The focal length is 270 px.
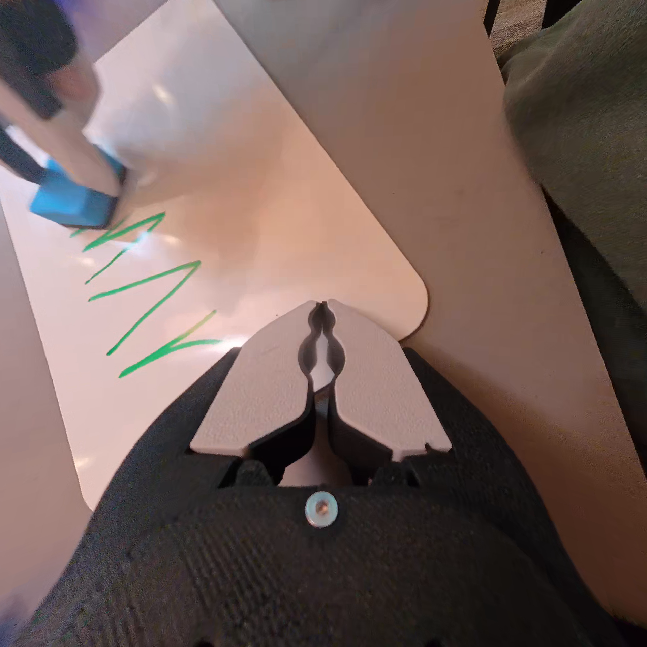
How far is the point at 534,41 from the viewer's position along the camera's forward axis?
14.5 cm

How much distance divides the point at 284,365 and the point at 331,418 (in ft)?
0.078

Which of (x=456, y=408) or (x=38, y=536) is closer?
(x=456, y=408)

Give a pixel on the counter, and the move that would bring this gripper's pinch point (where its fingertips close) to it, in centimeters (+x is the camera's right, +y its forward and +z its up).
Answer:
[455, 210], offset (6.9, -0.2, 5.0)

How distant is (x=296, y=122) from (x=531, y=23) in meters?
1.340

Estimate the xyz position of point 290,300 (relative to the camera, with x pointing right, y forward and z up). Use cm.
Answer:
(-1.9, 15.4, 1.3)

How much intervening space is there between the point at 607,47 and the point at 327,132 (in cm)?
12.5

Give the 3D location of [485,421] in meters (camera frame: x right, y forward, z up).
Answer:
(0.042, 0.071, -0.025)

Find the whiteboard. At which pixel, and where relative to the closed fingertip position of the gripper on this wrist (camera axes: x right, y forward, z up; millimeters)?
[245,196], offset (-49, 27, 72)

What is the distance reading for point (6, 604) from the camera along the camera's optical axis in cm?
16.3

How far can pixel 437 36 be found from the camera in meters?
0.160

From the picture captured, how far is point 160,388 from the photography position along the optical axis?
0.163 meters

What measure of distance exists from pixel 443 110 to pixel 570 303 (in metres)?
0.123

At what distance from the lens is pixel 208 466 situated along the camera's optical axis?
6.0 cm

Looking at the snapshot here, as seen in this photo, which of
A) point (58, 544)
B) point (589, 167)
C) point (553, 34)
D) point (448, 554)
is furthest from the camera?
point (58, 544)

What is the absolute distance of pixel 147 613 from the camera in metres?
0.038

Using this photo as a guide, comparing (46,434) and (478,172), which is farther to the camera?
(46,434)

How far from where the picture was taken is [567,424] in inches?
4.58

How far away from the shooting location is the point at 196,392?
0.256 feet
